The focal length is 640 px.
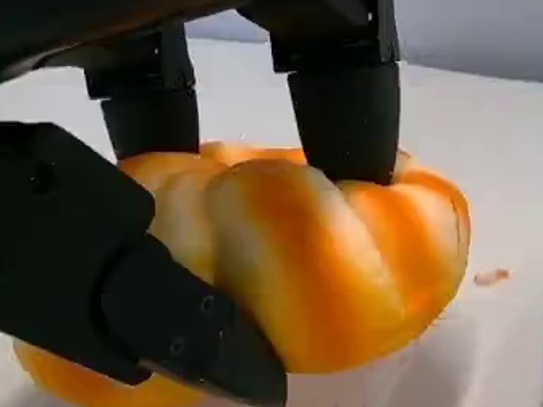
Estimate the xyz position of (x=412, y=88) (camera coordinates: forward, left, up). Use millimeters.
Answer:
(394, -89, 73)

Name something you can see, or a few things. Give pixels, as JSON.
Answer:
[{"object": "orange-and-white striped bread", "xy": [307, 260]}]

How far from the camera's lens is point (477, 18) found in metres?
0.412

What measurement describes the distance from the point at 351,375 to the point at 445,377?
2.7 cm

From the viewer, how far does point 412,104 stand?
0.369 m

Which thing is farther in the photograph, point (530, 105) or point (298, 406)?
point (530, 105)

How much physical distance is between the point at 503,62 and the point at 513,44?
0.56 inches

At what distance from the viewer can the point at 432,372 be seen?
0.187 metres

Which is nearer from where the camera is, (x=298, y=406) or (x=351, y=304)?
(x=351, y=304)

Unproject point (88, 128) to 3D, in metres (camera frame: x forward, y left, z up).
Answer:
(0.393, 0.112, 0.047)

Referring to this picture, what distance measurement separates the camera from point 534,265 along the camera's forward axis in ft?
0.749

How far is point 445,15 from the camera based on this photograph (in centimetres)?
42.0

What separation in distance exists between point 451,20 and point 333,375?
1.009 feet

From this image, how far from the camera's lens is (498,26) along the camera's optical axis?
1.346ft

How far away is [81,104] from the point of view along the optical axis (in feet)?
1.431

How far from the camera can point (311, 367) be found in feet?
0.426

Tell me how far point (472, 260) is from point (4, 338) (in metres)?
0.163
